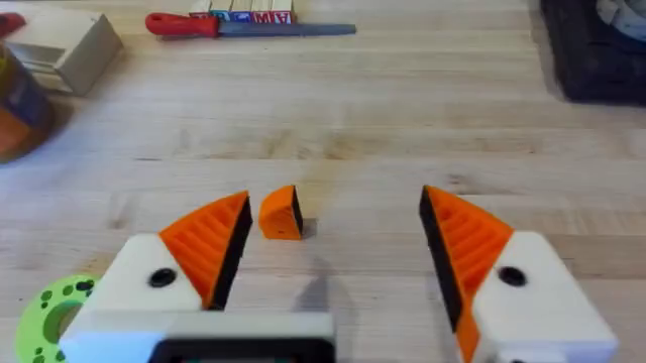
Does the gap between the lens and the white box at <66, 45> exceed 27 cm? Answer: yes
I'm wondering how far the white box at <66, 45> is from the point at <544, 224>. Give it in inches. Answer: That's roughly 24 in.
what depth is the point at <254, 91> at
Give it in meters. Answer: I'd estimate 0.50 m.
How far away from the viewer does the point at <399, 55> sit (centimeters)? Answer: Close to 52 cm.
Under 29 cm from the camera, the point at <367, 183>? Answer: no
